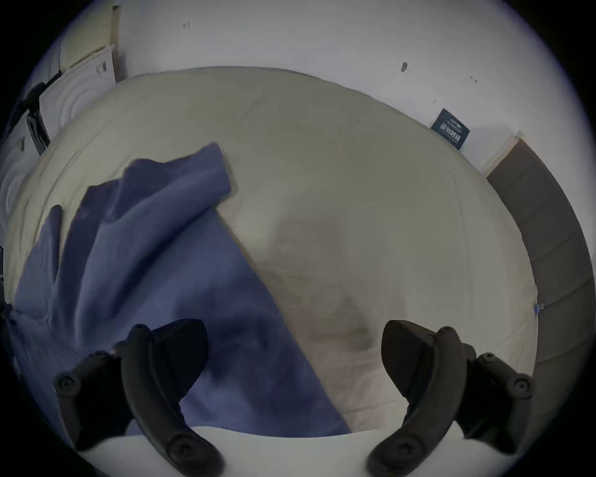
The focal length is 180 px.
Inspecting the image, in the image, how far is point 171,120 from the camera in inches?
6.82

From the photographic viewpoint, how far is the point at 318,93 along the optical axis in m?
0.321

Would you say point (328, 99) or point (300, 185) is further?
point (328, 99)

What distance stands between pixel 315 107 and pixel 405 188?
213 millimetres

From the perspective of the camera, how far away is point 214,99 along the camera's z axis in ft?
0.720

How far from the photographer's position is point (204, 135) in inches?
6.42

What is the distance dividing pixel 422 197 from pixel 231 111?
0.293 m

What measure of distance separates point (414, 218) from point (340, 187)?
0.308ft

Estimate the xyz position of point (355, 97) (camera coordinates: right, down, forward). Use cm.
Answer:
(17.0, -41.9, 39.5)

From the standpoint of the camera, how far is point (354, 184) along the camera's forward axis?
16.8 cm

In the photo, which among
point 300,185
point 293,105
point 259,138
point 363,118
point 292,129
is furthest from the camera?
point 363,118

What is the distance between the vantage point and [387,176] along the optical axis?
191 millimetres

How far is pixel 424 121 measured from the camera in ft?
1.630

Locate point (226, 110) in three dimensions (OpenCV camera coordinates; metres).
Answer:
(-0.106, -0.188, 0.201)

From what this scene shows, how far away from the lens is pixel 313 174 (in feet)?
0.535

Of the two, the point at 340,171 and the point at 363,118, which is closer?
the point at 340,171

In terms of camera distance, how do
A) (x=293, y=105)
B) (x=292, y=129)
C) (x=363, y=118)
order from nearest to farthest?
(x=292, y=129) < (x=293, y=105) < (x=363, y=118)

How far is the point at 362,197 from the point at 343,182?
0.024 meters

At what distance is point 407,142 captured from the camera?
0.283 meters

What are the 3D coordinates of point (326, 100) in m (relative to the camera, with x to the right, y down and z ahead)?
(0.061, -0.298, 0.301)

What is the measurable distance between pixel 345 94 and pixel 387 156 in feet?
1.089

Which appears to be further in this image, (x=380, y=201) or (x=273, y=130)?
(x=273, y=130)

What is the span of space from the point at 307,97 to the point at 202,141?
25.2 centimetres
